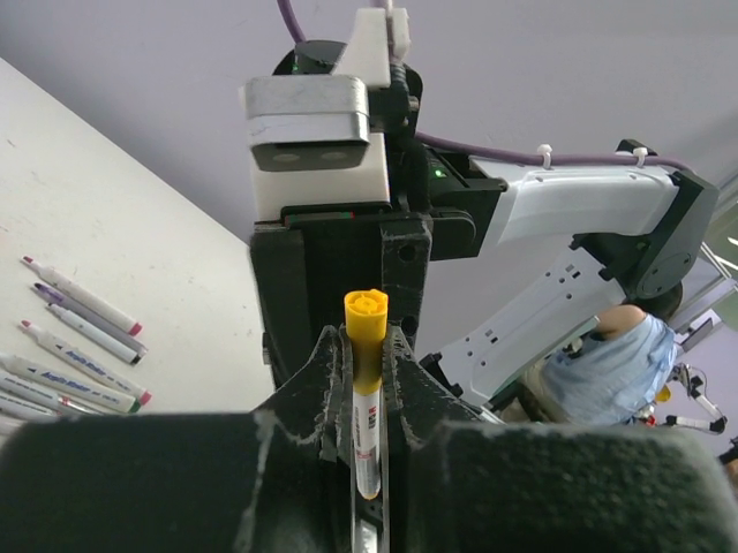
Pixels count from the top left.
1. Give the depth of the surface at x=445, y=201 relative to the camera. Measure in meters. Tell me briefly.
From the viewpoint of this photo, the surface at x=445, y=201 is 0.287 meters away.
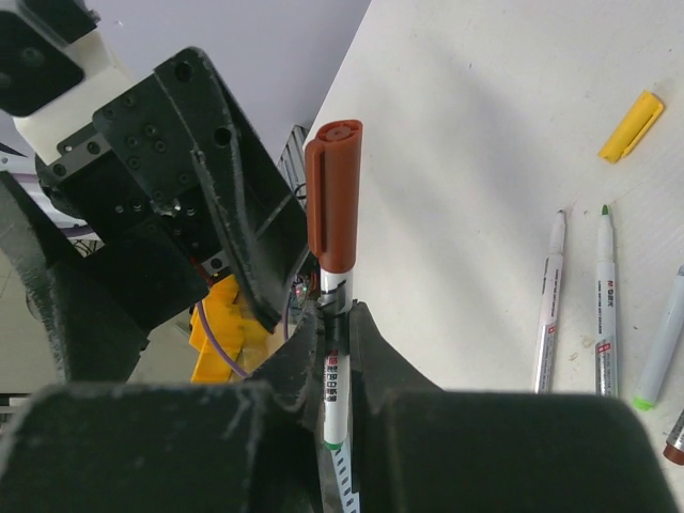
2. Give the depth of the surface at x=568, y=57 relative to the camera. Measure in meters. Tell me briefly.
From the viewpoint of this photo, the surface at x=568, y=57 is 0.294 meters away.
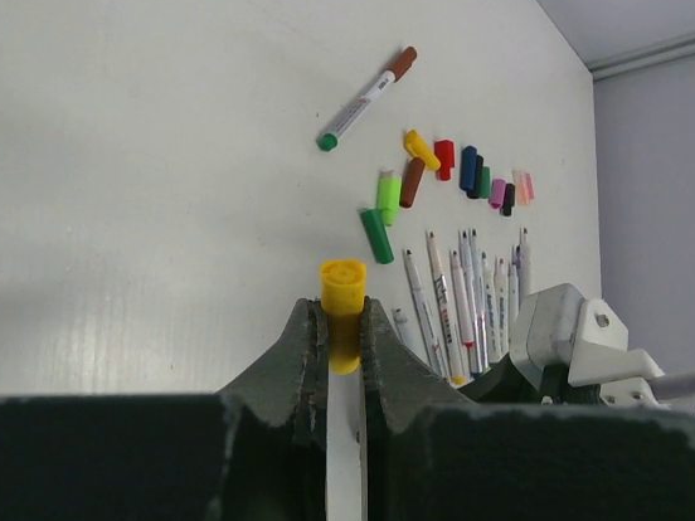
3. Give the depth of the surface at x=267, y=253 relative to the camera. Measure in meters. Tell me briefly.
From the viewpoint of this photo, the surface at x=267, y=253 is 0.282 meters away.
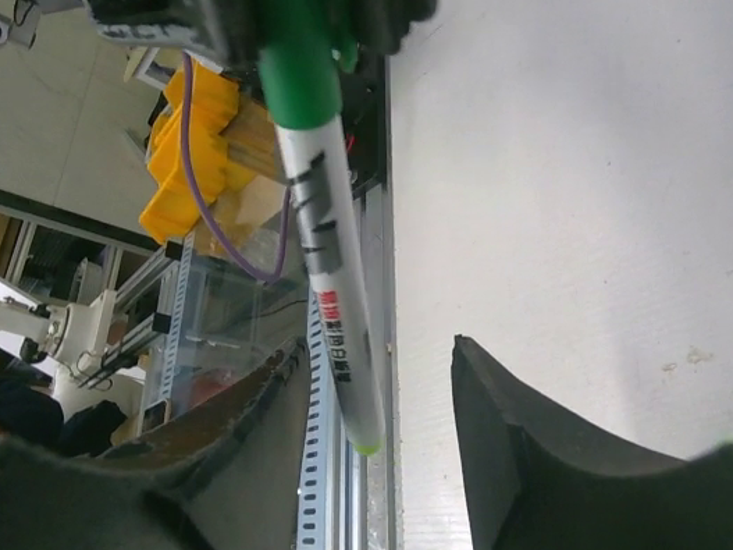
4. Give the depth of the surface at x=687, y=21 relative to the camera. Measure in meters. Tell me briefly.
From the viewpoint of this photo, the surface at x=687, y=21 is 0.293 meters away.
